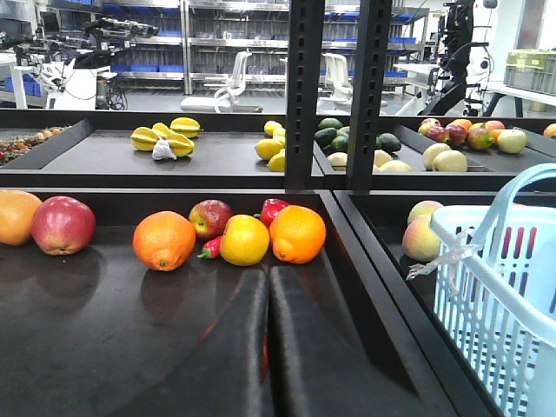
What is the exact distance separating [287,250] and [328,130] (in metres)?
0.756

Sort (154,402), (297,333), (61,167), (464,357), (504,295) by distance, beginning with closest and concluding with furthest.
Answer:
(154,402) < (297,333) < (504,295) < (464,357) < (61,167)

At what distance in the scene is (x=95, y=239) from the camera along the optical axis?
2.544ft

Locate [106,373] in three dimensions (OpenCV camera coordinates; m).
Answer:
(-0.175, 0.198, 0.470)

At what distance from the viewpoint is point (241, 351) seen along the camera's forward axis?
0.249 feet

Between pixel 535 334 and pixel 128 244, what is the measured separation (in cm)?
62.2

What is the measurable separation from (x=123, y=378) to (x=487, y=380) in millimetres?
377

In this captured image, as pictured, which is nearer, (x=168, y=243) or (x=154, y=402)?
(x=154, y=402)

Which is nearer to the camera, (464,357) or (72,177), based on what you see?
(464,357)

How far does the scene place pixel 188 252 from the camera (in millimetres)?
677

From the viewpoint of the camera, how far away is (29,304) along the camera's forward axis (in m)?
0.587

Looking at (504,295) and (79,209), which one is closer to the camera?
(504,295)

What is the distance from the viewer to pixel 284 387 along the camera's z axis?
7.6 cm

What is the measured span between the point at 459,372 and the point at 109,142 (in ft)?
4.124

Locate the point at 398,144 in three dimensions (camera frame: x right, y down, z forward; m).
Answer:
(0.406, -0.146, 1.335)

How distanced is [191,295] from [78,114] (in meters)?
1.153

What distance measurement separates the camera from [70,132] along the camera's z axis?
136.5 cm

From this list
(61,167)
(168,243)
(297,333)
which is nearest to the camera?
(297,333)

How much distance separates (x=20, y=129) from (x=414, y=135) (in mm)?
1372

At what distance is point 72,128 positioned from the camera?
1382mm

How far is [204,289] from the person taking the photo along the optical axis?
2.066 ft

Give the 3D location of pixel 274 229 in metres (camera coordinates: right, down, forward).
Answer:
(0.012, 0.062, 0.692)

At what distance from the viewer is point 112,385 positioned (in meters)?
0.455
